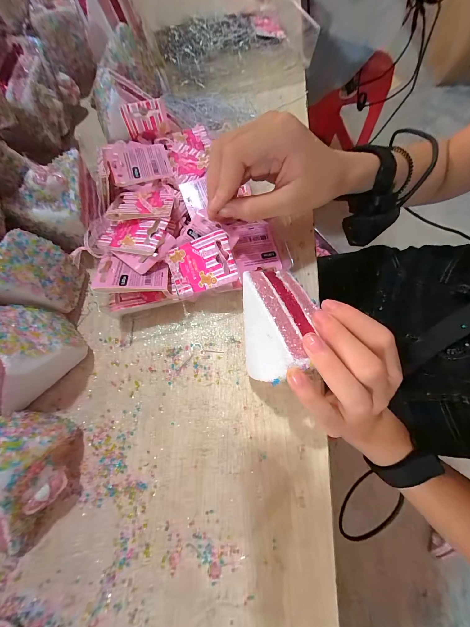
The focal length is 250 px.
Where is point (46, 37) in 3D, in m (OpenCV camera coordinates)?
(-0.216, -0.316, 0.284)

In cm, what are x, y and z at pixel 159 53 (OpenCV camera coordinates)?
(-10.2, -35.3, 33.7)

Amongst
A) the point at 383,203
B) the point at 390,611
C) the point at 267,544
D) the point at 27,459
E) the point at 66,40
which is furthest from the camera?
the point at 390,611

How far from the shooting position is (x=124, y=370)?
8.81 inches

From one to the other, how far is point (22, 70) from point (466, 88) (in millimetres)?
2072

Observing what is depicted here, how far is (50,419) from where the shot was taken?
195mm

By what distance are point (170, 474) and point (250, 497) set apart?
66 millimetres

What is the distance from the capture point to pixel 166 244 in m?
0.222

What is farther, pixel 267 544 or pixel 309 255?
pixel 309 255

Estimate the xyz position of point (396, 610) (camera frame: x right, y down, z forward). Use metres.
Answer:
(0.468, 0.860, 0.719)

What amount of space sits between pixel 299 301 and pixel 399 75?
3.212 feet

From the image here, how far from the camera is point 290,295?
0.192 meters

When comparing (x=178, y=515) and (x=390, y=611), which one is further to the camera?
(x=390, y=611)

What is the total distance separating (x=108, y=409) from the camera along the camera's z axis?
0.213 meters

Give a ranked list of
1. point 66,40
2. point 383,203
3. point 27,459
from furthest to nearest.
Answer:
point 66,40 > point 383,203 > point 27,459

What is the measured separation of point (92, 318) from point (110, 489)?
14.6 cm

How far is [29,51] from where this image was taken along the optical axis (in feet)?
0.885

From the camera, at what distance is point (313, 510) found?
191mm

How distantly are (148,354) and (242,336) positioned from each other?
0.290 ft

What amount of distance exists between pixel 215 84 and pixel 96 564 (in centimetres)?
52.1

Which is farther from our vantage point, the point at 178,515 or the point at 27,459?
the point at 178,515

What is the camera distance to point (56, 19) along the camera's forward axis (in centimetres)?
27.7

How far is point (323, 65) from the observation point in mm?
619
